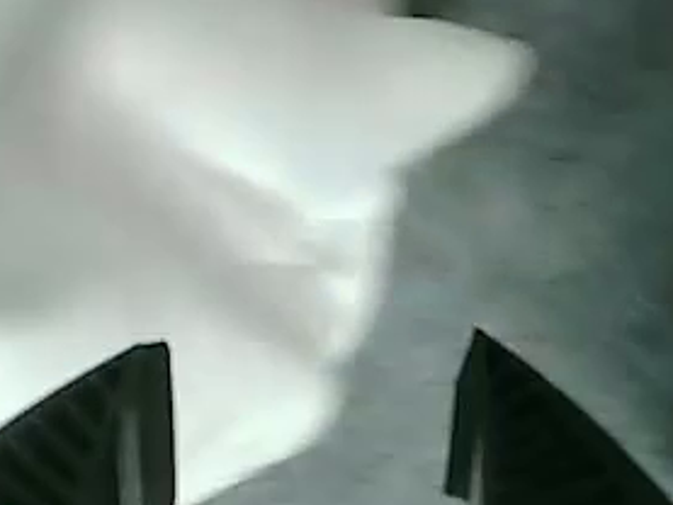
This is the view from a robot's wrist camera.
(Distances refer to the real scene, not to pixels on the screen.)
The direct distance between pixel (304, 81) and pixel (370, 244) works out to 0.04 meters.
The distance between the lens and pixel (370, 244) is 0.21 meters.
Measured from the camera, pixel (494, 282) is 0.22 meters away.
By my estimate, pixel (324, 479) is 0.23 meters from the camera.
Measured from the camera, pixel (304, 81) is 0.20 meters away.
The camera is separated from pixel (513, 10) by 0.19 meters.
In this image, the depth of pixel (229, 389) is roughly 0.22 meters.
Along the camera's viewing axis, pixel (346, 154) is 0.20 meters out.
